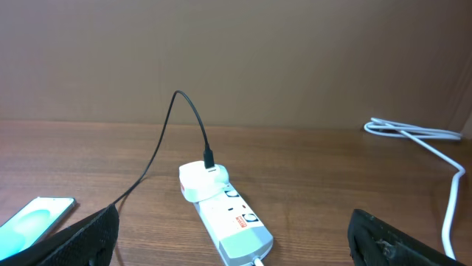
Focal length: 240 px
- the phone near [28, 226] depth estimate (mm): 320
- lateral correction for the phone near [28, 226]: left
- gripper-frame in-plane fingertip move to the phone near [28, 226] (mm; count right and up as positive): [-278, -177]
